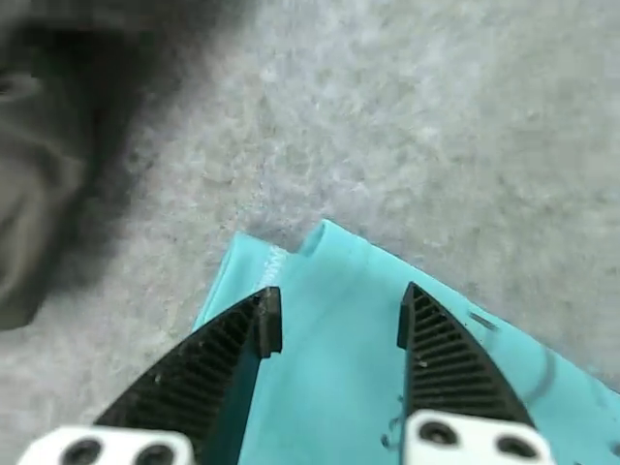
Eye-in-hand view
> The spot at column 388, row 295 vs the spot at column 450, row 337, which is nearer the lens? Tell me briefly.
Looks like the spot at column 450, row 337.
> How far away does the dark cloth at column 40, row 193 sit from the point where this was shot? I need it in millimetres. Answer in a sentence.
Its depth is about 115 mm.
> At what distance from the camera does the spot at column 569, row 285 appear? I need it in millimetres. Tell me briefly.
Approximately 166 mm.
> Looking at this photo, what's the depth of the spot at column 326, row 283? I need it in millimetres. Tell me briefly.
Depth: 148 mm.
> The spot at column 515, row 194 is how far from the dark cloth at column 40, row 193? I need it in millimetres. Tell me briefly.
Straight line: 149 mm.
